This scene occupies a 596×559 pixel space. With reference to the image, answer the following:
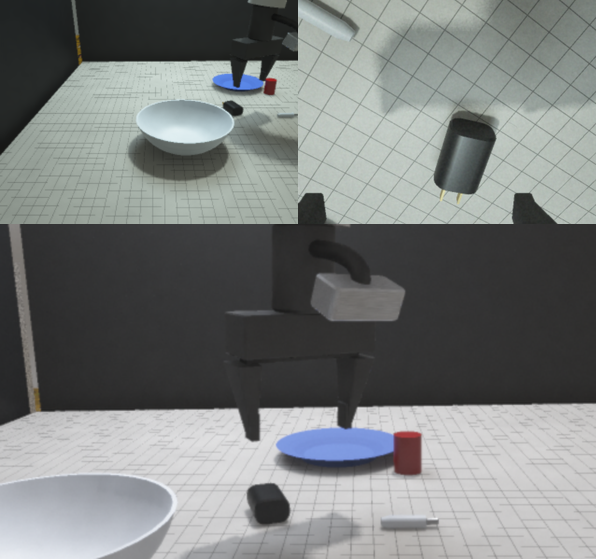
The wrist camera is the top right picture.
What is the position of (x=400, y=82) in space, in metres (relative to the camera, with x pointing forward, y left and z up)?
(0.193, 0.030, 0.020)

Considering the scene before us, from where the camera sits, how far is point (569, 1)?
173 millimetres

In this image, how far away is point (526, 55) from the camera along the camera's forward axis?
0.187 meters

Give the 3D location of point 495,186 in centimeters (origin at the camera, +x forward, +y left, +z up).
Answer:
(23.3, -3.7, -5.6)

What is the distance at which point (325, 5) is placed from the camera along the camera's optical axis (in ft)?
0.558

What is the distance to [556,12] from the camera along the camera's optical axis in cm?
17.6

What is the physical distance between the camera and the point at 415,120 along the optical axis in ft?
0.674

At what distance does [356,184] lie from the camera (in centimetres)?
22.8

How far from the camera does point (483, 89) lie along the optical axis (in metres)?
0.197

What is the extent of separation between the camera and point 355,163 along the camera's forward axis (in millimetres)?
219

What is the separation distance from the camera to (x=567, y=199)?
24.2cm
